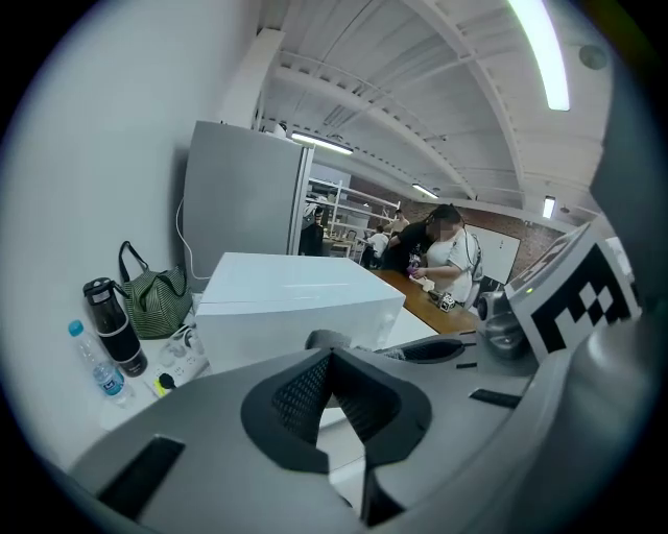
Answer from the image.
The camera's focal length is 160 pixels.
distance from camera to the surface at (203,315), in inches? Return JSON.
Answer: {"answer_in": 7}
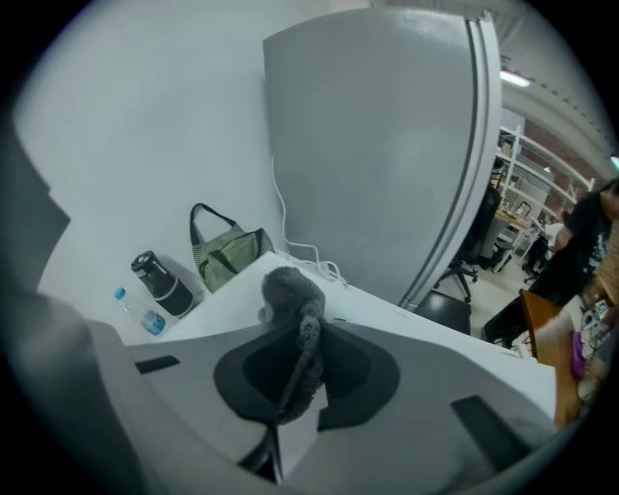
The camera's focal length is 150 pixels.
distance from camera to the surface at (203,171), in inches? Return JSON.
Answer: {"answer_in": 13}
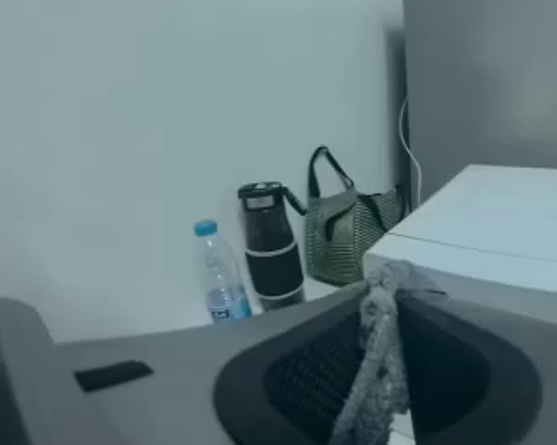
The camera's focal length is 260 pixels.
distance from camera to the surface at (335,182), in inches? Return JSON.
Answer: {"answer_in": 24}
